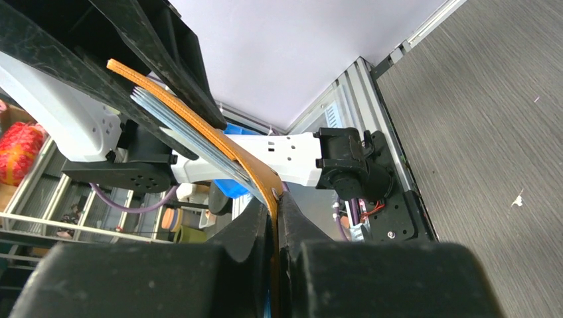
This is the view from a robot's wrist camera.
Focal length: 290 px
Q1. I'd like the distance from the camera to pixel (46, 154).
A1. 3327 millimetres

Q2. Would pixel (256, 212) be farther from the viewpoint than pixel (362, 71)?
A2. nope

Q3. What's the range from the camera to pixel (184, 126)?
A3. 125 millimetres

